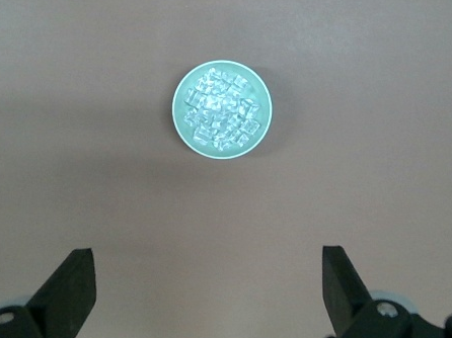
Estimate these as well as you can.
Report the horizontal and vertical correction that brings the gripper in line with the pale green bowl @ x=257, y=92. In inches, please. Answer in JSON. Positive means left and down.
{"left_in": -1.9, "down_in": -1.6}
